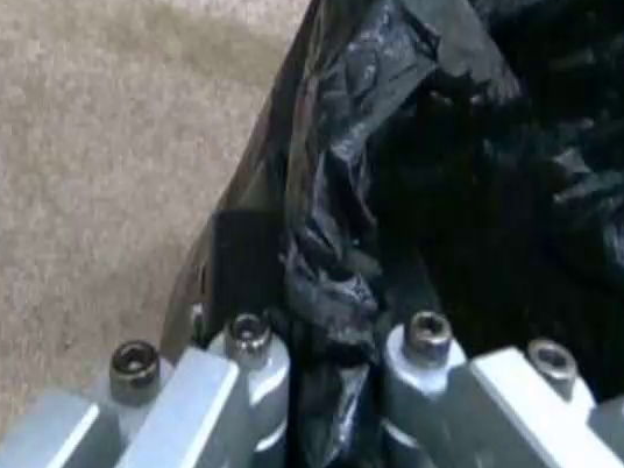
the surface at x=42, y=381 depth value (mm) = 299
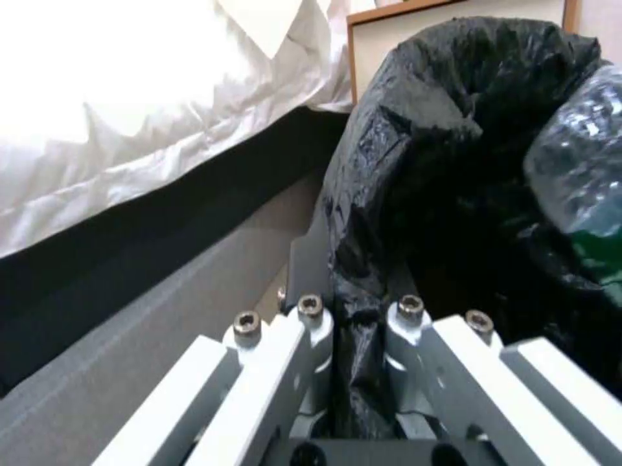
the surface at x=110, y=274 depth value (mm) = 444
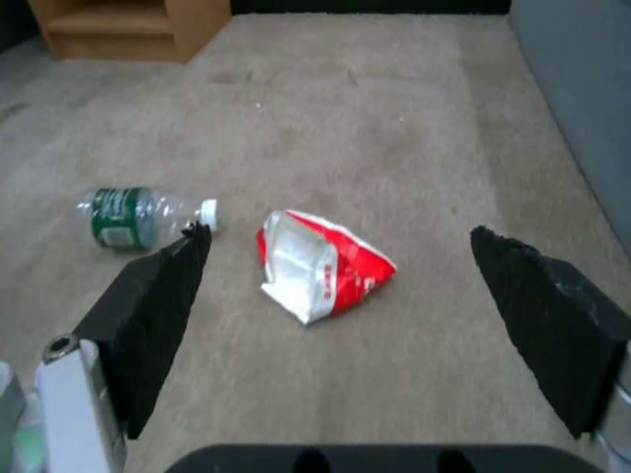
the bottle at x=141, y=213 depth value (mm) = 392
